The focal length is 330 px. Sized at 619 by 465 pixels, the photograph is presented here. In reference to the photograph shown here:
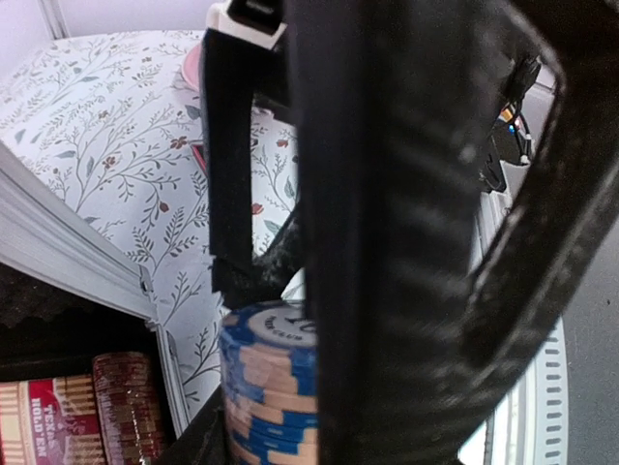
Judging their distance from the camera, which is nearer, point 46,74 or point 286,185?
point 286,185

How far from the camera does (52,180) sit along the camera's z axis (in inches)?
10.61

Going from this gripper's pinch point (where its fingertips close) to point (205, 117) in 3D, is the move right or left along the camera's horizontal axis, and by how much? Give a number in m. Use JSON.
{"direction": "left", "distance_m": 0.028}

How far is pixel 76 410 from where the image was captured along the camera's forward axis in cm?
14.7

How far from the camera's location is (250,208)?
9.0 cm

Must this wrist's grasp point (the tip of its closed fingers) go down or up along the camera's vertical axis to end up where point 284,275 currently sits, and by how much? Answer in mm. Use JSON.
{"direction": "up", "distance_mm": 38}

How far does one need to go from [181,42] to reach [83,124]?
0.206m

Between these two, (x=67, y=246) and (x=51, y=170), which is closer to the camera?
(x=67, y=246)

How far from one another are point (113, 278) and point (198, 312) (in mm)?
98

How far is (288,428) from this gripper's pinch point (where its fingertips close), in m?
0.036

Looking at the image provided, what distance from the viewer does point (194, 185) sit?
0.908ft

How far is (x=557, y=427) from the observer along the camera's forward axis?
0.177m

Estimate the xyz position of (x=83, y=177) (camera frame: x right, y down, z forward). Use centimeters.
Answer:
(-22.1, -5.0, 27.4)

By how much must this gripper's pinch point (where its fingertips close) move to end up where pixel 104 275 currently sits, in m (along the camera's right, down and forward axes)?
(-0.084, -0.032, 0.025)

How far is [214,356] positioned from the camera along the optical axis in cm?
20.2

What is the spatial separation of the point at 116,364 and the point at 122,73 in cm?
39.6

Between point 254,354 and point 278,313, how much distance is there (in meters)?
0.019

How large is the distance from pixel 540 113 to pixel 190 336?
551mm

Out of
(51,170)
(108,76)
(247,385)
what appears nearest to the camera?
(247,385)

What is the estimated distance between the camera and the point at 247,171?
89 millimetres

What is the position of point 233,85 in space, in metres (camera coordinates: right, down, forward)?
(-0.021, -0.040, 0.086)

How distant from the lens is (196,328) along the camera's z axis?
0.212 meters

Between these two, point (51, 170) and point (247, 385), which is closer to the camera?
point (247, 385)

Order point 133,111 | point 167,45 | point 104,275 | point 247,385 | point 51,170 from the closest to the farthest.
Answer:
point 247,385 → point 104,275 → point 51,170 → point 133,111 → point 167,45

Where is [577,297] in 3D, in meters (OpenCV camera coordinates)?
(0.263, 0.068, 0.241)

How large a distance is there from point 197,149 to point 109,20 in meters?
0.479

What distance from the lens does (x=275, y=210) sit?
0.883 ft
